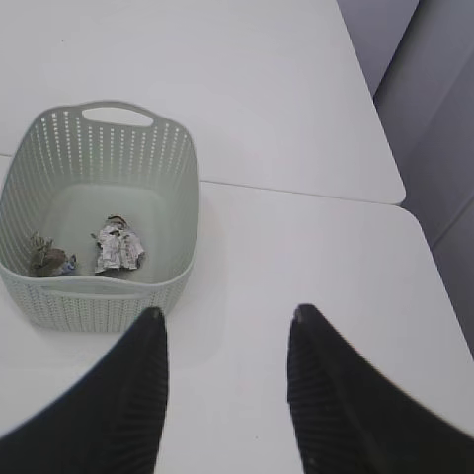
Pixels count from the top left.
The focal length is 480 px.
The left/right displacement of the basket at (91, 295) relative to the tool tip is 3.8 in left.
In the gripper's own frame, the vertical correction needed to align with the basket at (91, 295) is 5.0 in down.
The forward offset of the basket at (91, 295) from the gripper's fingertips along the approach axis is 8.1 in.
